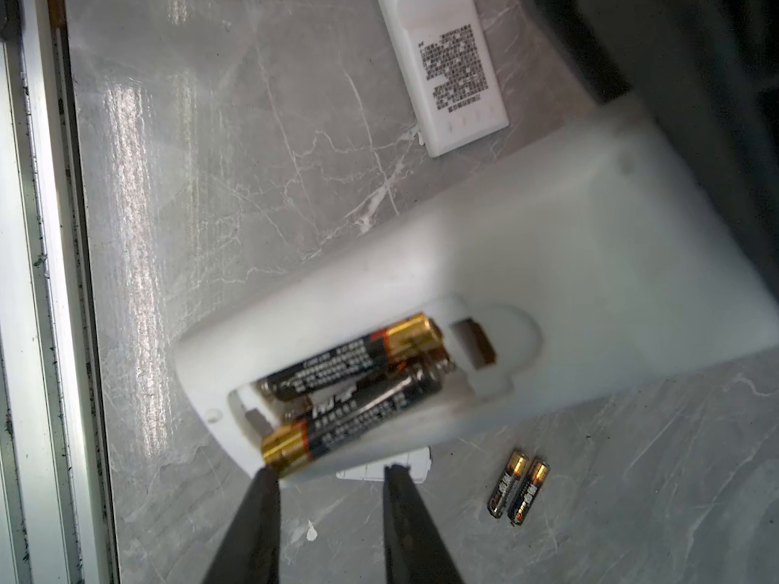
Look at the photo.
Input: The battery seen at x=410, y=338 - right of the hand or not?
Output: yes
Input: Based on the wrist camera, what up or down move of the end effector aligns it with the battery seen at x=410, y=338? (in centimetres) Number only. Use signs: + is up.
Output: +3.5
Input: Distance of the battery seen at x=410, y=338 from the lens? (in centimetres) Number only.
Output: 8.3
